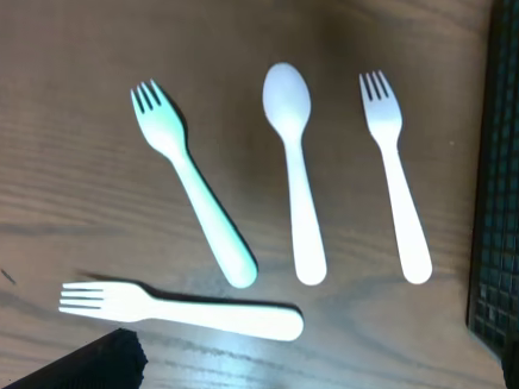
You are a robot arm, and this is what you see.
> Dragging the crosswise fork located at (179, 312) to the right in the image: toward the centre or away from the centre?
Toward the centre
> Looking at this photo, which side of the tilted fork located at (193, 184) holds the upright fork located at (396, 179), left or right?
Right
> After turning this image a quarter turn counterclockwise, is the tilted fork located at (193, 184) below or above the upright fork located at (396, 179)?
Below
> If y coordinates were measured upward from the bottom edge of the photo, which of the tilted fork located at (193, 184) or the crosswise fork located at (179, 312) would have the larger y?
The tilted fork
